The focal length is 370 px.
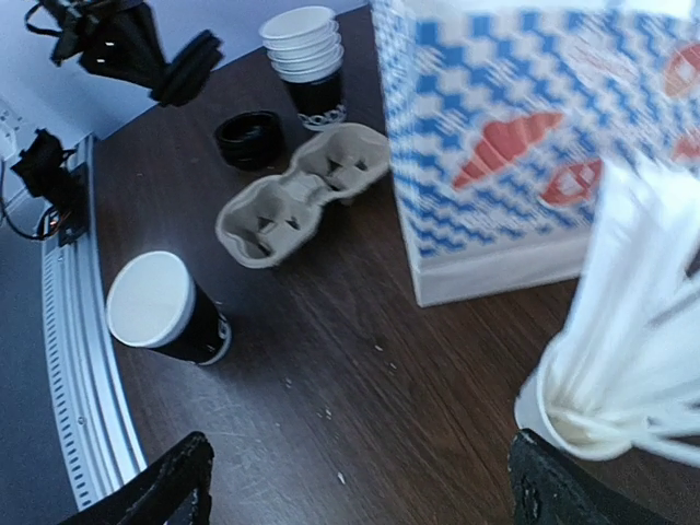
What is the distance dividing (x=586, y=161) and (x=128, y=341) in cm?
35.3

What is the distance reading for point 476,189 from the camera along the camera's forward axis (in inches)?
7.90

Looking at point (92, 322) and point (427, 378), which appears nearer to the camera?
point (427, 378)

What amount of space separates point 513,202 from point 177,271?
0.845ft

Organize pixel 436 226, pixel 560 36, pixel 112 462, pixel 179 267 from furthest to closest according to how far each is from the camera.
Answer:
pixel 112 462
pixel 179 267
pixel 436 226
pixel 560 36

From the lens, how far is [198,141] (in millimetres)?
539

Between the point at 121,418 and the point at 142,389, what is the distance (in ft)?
0.147

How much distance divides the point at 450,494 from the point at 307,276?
0.255 meters

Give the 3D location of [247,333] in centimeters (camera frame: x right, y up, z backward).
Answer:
(-11.0, -7.5, -36.5)

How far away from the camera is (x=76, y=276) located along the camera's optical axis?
446 mm

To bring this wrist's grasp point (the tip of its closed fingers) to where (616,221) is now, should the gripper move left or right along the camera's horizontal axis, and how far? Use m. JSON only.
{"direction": "right", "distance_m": 0.105}

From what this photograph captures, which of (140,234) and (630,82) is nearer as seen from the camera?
(630,82)

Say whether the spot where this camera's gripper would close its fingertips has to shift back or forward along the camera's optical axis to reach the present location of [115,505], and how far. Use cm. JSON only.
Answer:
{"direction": "back", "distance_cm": 4.0}

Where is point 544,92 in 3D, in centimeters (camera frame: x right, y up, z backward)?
(8.8, 7.8, -14.6)

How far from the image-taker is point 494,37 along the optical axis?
12.1 centimetres

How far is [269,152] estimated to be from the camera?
46.4 centimetres

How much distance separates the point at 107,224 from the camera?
0.485 meters

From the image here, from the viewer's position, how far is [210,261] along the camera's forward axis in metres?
0.417

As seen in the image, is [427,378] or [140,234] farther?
[140,234]

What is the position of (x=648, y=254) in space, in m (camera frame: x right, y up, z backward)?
(0.138, 0.003, -0.138)

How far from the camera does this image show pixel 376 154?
420 millimetres

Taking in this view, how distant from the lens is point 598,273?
0.145 meters

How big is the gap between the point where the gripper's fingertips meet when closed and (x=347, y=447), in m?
0.233

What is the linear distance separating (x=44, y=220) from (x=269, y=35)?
544 millimetres

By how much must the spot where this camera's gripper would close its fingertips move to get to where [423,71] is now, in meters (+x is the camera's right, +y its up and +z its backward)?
(0.025, 0.128, -0.039)

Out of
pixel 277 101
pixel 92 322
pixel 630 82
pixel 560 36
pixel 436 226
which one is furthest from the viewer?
pixel 277 101

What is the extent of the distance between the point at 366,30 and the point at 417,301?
1.894 ft
